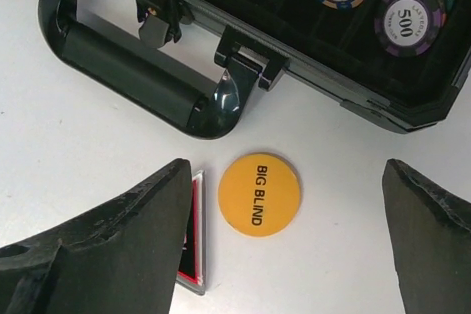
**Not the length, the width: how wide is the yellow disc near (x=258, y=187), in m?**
about 0.047 m

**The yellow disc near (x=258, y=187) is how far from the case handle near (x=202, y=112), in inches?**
about 2.1 in

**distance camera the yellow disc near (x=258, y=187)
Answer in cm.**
about 25.3 cm

